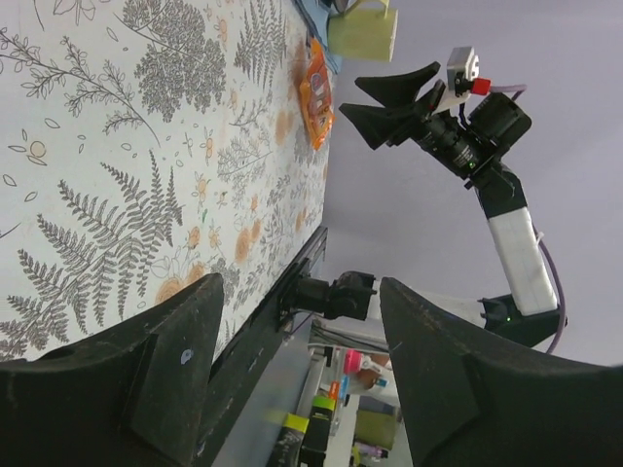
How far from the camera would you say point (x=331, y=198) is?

Around 94.4 centimeters.

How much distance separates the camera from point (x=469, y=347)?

Around 7.8 centimeters.

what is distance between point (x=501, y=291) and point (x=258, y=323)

Around 64.7 centimeters.

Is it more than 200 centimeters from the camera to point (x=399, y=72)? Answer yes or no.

No.

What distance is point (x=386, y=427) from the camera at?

Around 300.3 centimeters.

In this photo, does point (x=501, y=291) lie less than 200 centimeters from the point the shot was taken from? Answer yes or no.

Yes.

